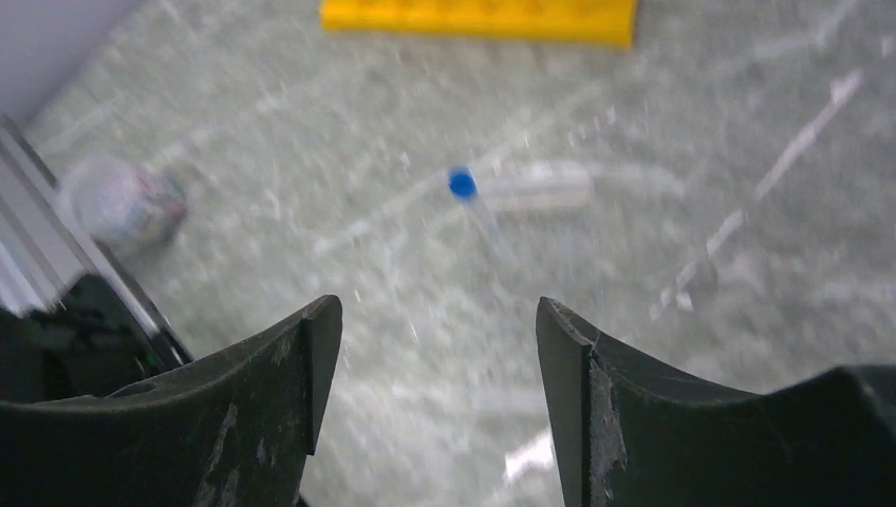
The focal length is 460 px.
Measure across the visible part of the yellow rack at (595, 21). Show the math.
Real size ≈ 23.2 cm
Edge pixels: (321, 23), (633, 23)
Apparent size = 633 - 321 = 312 px
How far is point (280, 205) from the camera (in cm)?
34.5
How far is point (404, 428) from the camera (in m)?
0.292
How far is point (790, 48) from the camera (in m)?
0.288
